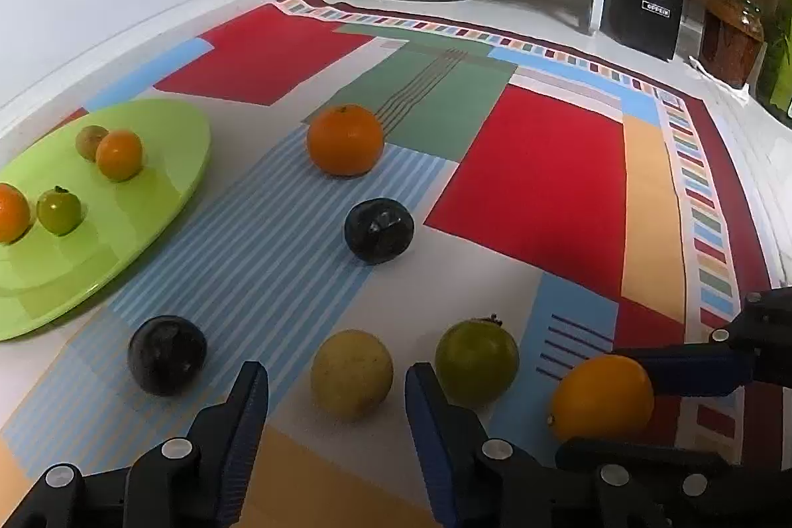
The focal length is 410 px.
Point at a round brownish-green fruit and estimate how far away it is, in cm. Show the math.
Pixel: (353, 362)
Edges: (331, 414), (371, 334)
Apparent size = sqrt((371 - 331)**2 + (414 - 334)**2) = 89 px
Actual size ~ 2.8 cm
Distance from the camera = focal length * actual size / apparent size = 410 * 2.8 / 89 = 12.9 cm
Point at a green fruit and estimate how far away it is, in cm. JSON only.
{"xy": [474, 362], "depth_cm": 11.7}
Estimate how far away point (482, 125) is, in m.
0.242
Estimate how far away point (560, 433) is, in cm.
10.5
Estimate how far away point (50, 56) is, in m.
0.267
